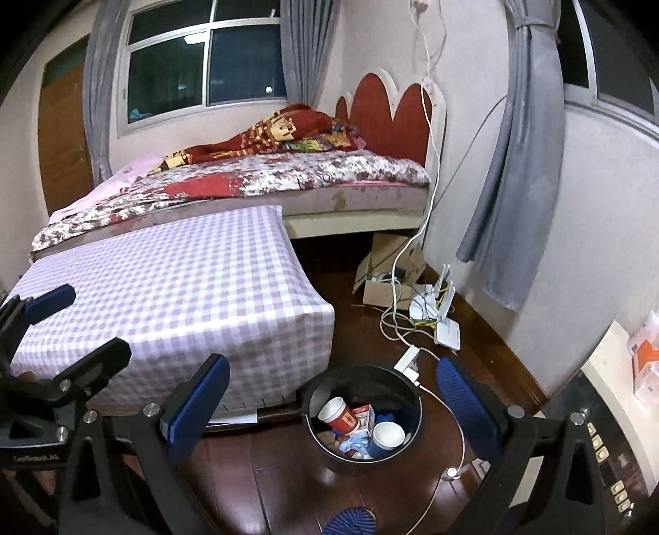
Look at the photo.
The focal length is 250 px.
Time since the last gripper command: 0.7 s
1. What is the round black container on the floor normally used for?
Holding trash
2. What distance is there between the small carton seen at x=365, y=416 and point x=207, y=205? In millimeters, please. No need to be exact. Return JSON.
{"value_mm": 809}
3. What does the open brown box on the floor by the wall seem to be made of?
It seems to be made of cardboard.
4. What's the distance from my viewpoint to the small carton seen at x=365, y=416? In millimeters, please. No need to be exact. Return JSON.
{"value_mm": 567}
5. Quick one: depth of the white-rimmed cup seen at x=388, y=436? In millimeters, please. No need to be exact. Return JSON.
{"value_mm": 449}
6. Give me the depth of the checked pink-white cloth-covered table seen at x=173, y=296. In millimeters, please. No need to be exact. Return JSON.
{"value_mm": 394}
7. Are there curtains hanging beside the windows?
Yes, grey ones
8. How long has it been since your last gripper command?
0.7 s
